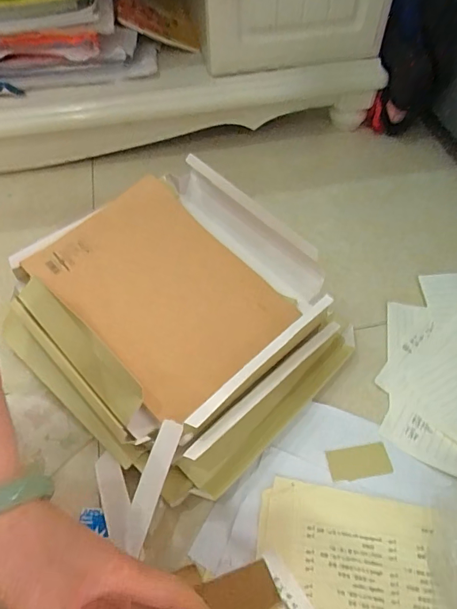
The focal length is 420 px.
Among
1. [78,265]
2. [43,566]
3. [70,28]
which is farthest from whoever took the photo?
[70,28]

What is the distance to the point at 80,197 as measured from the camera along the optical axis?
699 millimetres

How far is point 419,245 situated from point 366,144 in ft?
0.837

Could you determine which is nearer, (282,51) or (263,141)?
(282,51)

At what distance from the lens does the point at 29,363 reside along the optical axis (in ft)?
1.606

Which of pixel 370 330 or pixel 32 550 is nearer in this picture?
pixel 32 550

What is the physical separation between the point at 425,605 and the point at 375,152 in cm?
65.6

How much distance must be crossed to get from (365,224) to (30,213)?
516 mm

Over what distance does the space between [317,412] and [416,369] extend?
13.3cm

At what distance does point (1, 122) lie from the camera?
0.645 metres

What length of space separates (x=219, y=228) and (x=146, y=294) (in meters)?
0.142

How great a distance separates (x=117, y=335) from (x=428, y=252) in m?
0.433

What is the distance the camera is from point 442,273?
56.1 cm

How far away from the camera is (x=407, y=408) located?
464 millimetres

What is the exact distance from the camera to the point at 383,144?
74.9 centimetres

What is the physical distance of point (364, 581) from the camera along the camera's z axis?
0.368m

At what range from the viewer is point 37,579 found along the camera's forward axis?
7.74 inches

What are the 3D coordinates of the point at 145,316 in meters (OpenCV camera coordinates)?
(-0.096, 0.013, 0.489)

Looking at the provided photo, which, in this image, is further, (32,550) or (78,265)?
(78,265)

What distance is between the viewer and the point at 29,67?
61.6 cm

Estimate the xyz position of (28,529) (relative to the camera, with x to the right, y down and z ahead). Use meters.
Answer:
(-0.100, 0.112, 0.210)

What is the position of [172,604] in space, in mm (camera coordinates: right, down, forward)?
(-31, 169, 238)

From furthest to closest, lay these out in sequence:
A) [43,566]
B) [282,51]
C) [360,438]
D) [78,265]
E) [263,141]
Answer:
[263,141]
[282,51]
[78,265]
[360,438]
[43,566]
